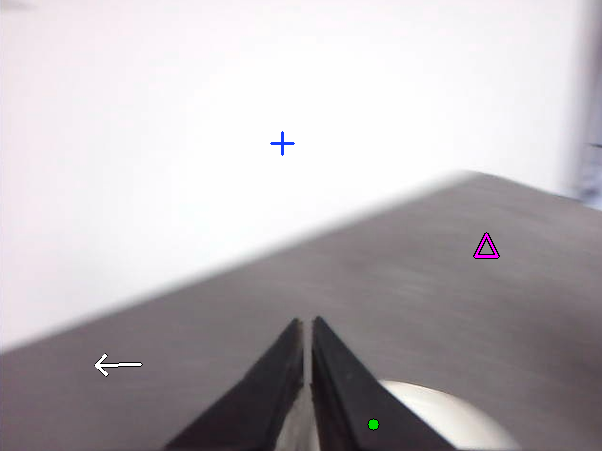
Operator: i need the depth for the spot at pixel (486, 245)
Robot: 87.5 cm from the camera.
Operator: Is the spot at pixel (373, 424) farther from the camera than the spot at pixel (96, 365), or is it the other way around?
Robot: I'd go with the spot at pixel (96, 365).
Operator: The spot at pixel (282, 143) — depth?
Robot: About 80.8 cm from the camera.
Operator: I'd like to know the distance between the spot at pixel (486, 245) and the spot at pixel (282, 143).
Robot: roughly 46.1 cm
